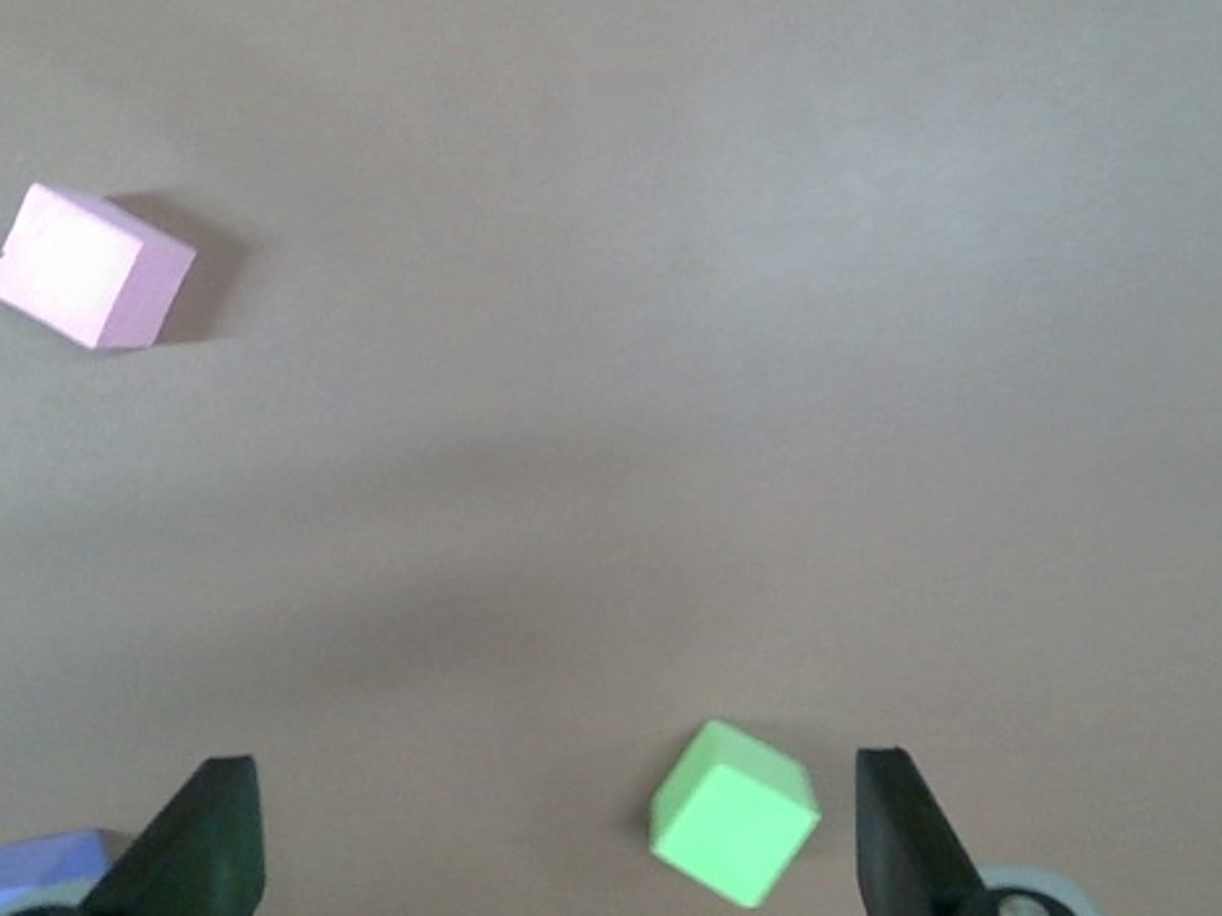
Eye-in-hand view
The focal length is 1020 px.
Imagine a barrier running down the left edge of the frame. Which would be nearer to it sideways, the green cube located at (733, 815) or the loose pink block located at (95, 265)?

the loose pink block

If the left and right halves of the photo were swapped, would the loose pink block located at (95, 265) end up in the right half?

yes

